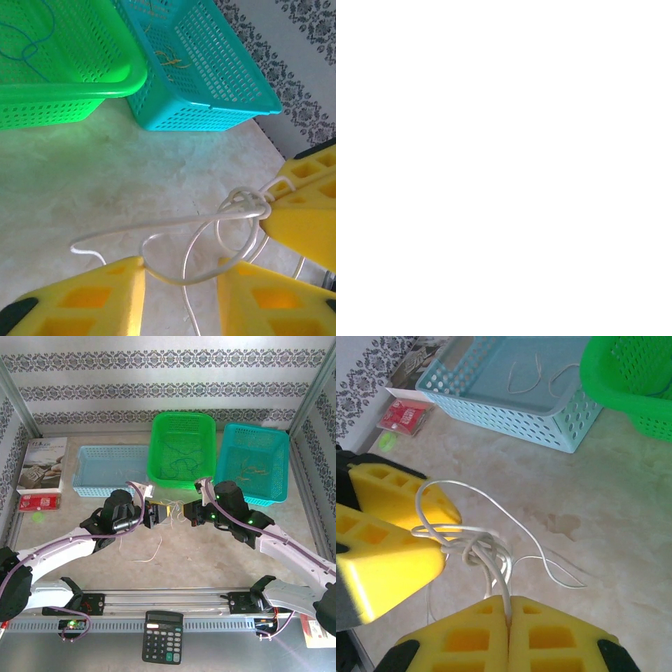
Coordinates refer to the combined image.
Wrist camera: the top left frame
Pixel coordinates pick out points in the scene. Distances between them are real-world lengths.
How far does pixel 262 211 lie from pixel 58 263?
0.203 m

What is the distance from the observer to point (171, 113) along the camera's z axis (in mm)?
346

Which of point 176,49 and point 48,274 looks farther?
point 176,49

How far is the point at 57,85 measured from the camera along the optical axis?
22.2 centimetres

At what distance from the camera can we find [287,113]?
0.637 meters

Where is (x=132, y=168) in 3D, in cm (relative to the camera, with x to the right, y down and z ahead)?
(-4.4, 0.1, 34.7)

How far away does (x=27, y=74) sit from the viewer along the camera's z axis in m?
0.330

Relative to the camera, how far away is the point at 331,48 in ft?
1.789

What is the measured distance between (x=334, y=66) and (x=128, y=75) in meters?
0.478

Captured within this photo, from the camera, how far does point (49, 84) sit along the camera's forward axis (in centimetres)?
21.8

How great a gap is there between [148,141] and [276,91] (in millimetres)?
405

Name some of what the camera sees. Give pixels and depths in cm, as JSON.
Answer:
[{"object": "bright green basket", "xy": [29, 108], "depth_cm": 24.5}, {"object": "teal basket", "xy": [191, 115], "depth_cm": 37.7}]

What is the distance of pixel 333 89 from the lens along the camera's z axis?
1.850ft

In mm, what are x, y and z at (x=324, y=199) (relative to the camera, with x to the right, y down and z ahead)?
(61, 12, 104)

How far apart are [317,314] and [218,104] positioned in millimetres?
297

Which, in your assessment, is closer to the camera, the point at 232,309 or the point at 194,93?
the point at 232,309

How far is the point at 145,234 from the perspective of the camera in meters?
0.308

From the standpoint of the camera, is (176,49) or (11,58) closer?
(11,58)
